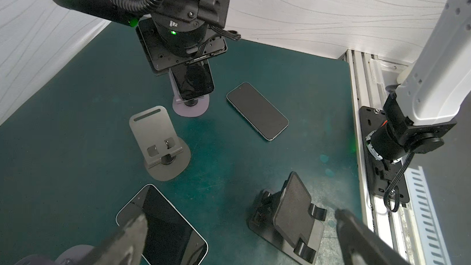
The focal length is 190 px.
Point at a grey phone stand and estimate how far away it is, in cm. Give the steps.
Position in the image: (166, 151)
Opposite edges: (147, 109), (174, 177)
Apparent size = √((174 - 147)² + (177 - 109)²) = 73 px
Real size ≈ 13.1 cm
Distance = focal length × real size / apparent size = 190 × 13.1 / 73 = 34.1 cm
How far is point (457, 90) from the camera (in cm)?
24.5
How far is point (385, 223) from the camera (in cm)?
34.3
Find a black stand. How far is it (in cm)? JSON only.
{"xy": [285, 220], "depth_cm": 23.5}
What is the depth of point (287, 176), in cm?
37.5
